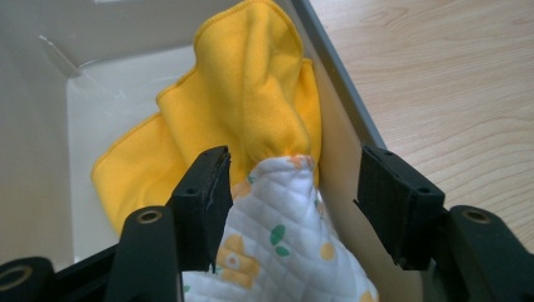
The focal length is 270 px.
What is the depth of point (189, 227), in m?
0.070
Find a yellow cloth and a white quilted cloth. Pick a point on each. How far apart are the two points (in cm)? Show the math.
Yellow cloth: at (242, 103), depth: about 12.2 cm
White quilted cloth: at (286, 262), depth: about 11.7 cm
Difference in the image plane: about 7.2 cm
Depth difference = 12.2 - 11.7 = 0.5 cm
Total distance = sqrt(difference in the image plane^2 + depth difference^2) = sqrt(7.2^2 + 0.5^2) = 7.2 cm
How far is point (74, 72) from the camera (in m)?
0.229
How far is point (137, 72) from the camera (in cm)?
23.8
